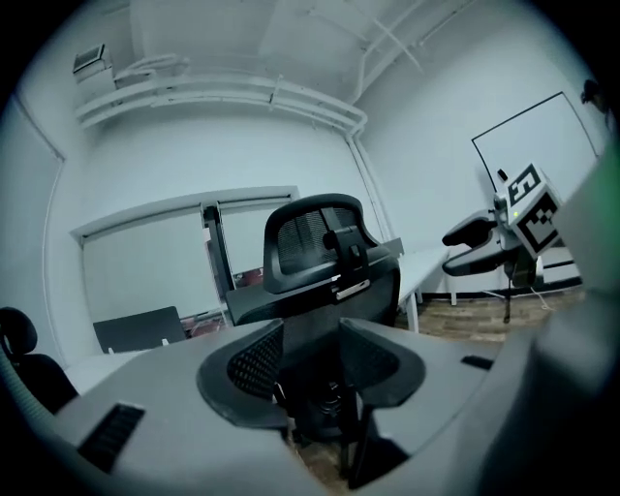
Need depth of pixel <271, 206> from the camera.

Looks like 145.3 cm.

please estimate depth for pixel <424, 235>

Roughly 167.3 cm from the viewpoint.

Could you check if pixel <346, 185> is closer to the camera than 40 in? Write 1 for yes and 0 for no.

0

